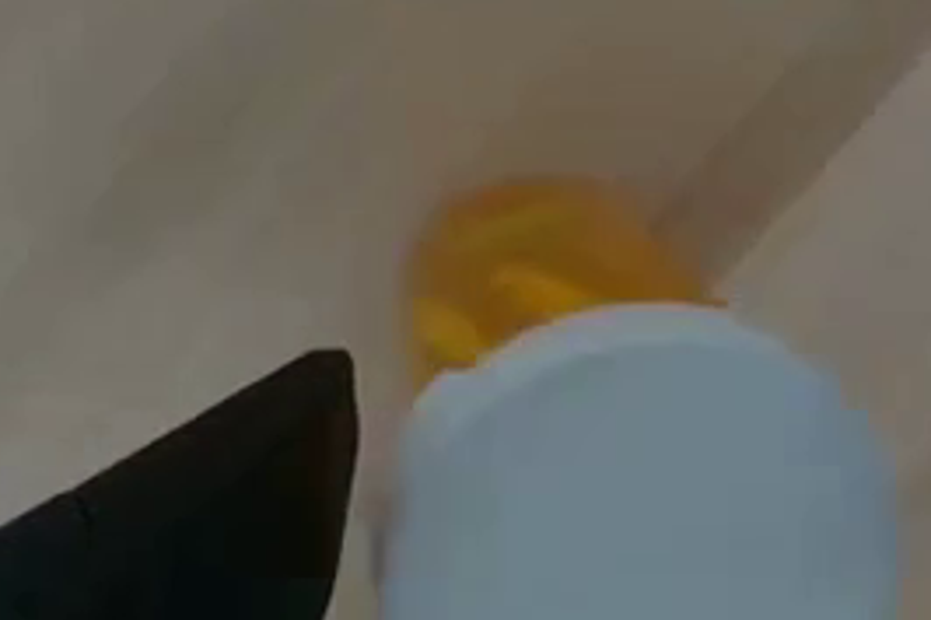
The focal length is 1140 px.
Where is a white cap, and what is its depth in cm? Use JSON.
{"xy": [642, 555], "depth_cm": 9.3}
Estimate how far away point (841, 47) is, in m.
0.15
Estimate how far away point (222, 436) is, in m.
0.08
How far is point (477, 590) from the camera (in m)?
0.09
